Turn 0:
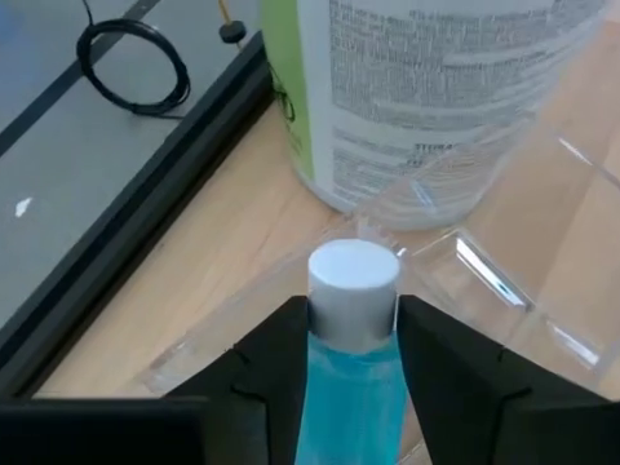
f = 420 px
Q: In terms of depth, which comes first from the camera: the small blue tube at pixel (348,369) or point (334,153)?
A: I'd say the small blue tube at pixel (348,369).
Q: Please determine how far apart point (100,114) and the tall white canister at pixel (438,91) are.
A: I get 55.5 inches.
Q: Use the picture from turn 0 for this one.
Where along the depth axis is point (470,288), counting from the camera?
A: Around 6.9 inches.
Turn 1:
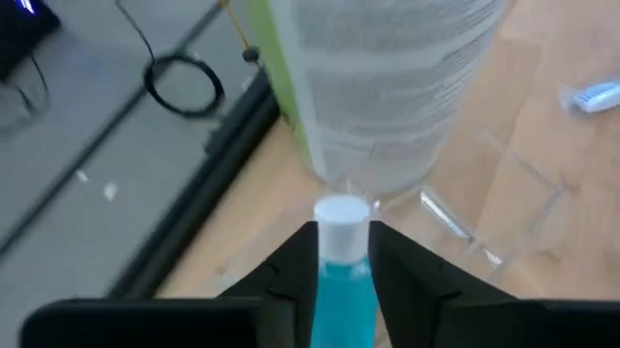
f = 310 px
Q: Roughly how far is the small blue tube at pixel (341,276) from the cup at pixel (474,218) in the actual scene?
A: Approximately 4.6 inches.
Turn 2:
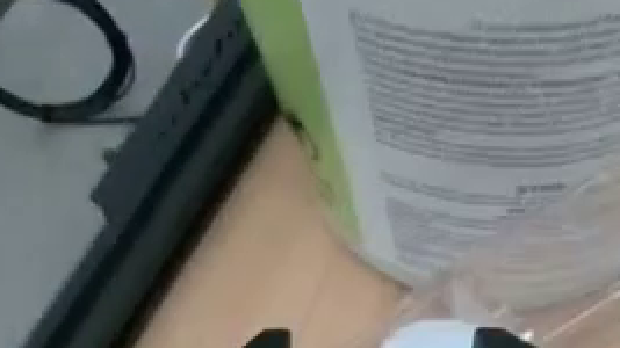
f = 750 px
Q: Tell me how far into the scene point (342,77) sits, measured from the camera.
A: About 5.2 inches.
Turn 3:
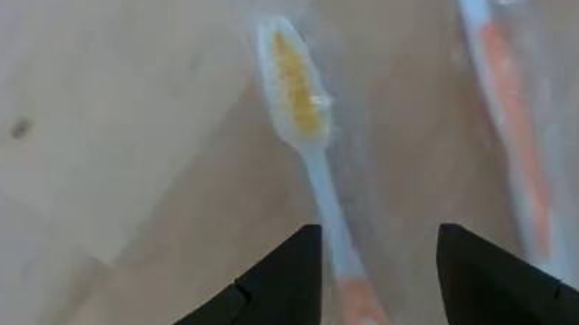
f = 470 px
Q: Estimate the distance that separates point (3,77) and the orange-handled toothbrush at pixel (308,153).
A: My estimate is 3.0 inches.
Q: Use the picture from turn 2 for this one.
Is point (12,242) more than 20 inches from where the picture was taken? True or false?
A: true
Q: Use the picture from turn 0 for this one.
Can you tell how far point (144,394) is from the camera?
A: It's roughly 6.7 inches from the lens.
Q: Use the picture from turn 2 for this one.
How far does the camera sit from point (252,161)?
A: I'd say 9.3 inches.
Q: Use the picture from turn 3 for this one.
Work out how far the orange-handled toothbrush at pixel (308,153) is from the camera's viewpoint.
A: Depth: 4.7 inches.
